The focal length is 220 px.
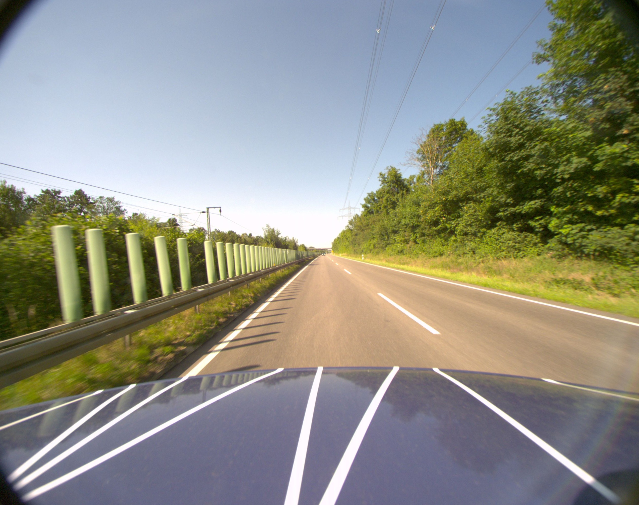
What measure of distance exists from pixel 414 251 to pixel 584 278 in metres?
16.6

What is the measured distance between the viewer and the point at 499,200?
44.3 ft

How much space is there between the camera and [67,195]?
39.1 metres

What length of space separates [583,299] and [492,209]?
804 cm

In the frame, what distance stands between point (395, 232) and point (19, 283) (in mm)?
30905

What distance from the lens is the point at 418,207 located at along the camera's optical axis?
62.0 ft

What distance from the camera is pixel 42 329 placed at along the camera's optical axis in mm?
4124

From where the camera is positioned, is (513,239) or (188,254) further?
(513,239)

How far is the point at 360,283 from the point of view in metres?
11.5

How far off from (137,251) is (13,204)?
3508 centimetres

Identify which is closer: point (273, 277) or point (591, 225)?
point (591, 225)

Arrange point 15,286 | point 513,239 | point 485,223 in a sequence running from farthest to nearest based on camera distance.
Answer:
point 485,223, point 513,239, point 15,286

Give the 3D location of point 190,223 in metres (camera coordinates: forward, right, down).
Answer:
(24.80, -14.39, -3.44)

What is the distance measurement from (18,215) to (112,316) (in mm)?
36932

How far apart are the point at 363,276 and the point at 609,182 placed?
10.5 meters

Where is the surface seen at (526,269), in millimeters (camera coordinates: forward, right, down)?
(10308, 9444, 657)

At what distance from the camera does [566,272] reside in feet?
28.1

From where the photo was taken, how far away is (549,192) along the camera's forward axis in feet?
32.0

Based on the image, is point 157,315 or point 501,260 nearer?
point 157,315

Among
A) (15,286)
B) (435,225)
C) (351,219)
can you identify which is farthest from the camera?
(351,219)

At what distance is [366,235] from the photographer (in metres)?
49.9

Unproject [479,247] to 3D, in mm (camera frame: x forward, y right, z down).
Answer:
(14553, 10305, -492)

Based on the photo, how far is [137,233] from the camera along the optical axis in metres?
8.52
